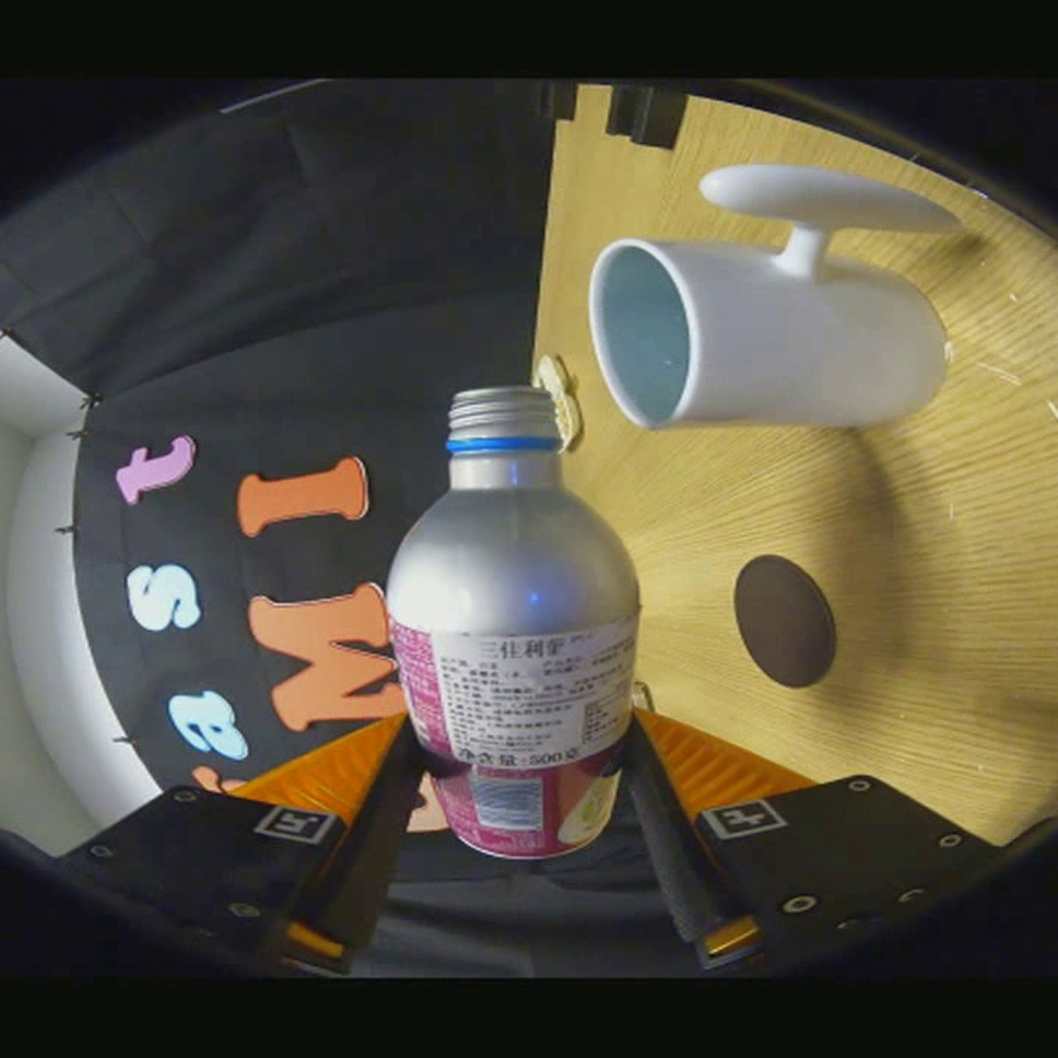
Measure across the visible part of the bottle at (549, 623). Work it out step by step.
Real size: about 5.8 cm
Edges: (391, 623), (637, 623)
Size in the image = 637 - 391 = 246 px
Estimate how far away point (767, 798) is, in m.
0.073
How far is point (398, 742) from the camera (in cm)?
12.3
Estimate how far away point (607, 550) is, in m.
0.110
